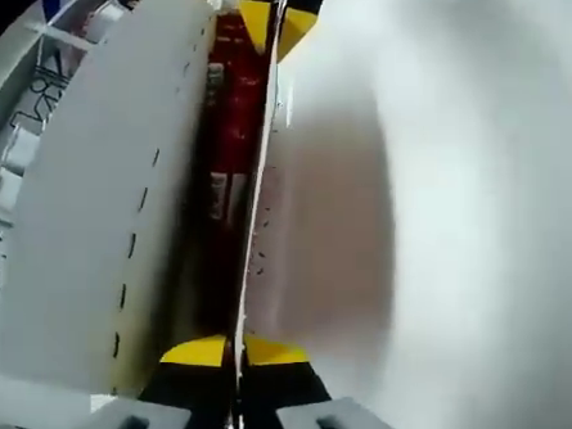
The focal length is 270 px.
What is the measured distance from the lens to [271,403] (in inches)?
2.46

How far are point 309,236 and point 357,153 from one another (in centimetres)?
7.1

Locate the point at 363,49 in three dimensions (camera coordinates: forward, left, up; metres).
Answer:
(0.215, -0.079, 0.153)

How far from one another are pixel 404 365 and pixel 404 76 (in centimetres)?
19.7

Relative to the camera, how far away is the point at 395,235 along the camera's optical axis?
0.507 ft

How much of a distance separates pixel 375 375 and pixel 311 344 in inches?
2.01

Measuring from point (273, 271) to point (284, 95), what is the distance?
0.187 m

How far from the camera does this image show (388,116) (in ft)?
0.591

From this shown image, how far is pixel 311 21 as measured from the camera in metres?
0.144

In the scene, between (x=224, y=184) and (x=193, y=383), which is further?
(x=224, y=184)

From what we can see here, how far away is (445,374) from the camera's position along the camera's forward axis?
0.105 metres

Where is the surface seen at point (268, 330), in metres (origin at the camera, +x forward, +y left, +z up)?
(0.195, 0.012, -0.089)

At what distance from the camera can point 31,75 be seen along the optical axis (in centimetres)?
136.1

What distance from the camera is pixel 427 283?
13.2cm

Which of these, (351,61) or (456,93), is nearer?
(456,93)

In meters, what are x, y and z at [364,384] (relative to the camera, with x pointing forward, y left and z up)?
(0.132, -0.050, -0.099)

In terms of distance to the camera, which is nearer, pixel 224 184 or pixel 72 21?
pixel 224 184

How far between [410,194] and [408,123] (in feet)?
0.170

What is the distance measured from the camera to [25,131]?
1091 mm

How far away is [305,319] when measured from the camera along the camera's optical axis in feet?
0.584

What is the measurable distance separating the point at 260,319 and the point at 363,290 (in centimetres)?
8.9

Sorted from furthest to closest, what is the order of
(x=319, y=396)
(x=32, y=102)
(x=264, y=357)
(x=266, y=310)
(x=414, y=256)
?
(x=32, y=102), (x=266, y=310), (x=414, y=256), (x=264, y=357), (x=319, y=396)

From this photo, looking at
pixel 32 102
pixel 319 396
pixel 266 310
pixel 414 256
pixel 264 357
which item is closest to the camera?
pixel 319 396
